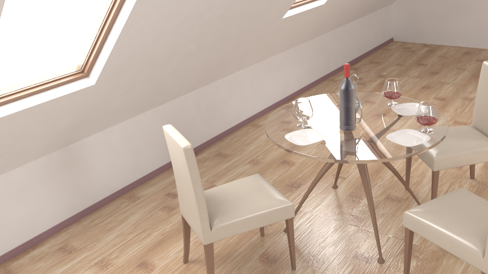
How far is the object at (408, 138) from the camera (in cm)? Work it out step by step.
Endpoints: (386, 137), (430, 137)
Actual size: about 26.7 cm
Size in the image = 430 - 386 = 44 px
Focal length: about 540 px
Depth = focal length * actual size / size in the image = 540 * 26.7 / 44 = 327.7 cm
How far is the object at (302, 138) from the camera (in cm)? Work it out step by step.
Endpoints: (288, 141), (322, 133)
Actual size: about 21.6 cm
Size in the image = sqrt((322 - 288)^2 + (141 - 133)^2) = 35 px
Depth = focal length * actual size / size in the image = 540 * 21.6 / 35 = 333.3 cm
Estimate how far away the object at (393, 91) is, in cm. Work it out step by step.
Endpoints: (391, 77), (391, 105)
Actual size: about 19.8 cm
Size in the image = 105 - 77 = 28 px
Depth = focal length * actual size / size in the image = 540 * 19.8 / 28 = 381.9 cm
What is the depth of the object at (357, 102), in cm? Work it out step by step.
Endpoints: (353, 73), (359, 121)
Actual size: about 31.7 cm
Size in the image = sqrt((359 - 353)^2 + (121 - 73)^2) = 48 px
Depth = focal length * actual size / size in the image = 540 * 31.7 / 48 = 356.6 cm
